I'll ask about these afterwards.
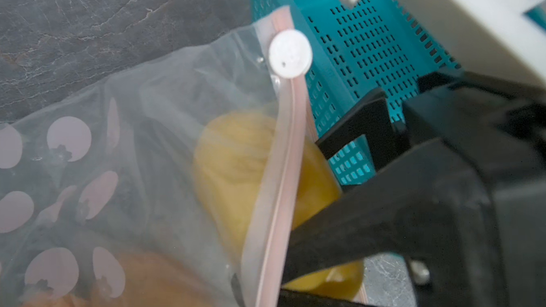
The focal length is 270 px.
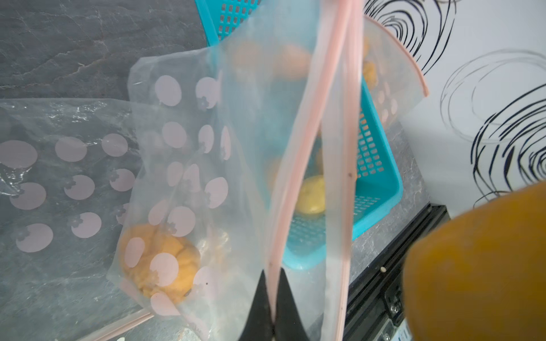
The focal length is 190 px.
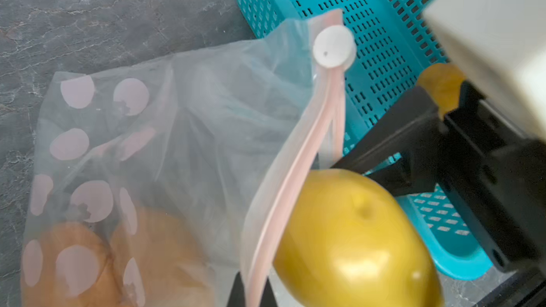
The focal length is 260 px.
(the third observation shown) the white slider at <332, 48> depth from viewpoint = 101 mm
